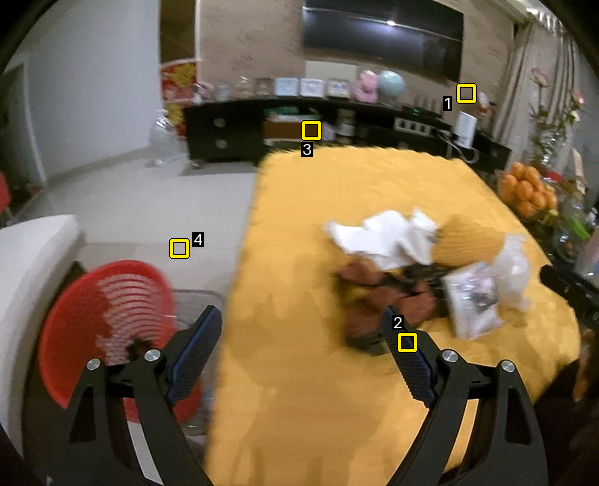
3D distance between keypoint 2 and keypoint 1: 224.9 cm
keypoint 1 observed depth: 123.8 cm
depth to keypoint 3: 126.9 cm
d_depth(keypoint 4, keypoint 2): 74.9 cm
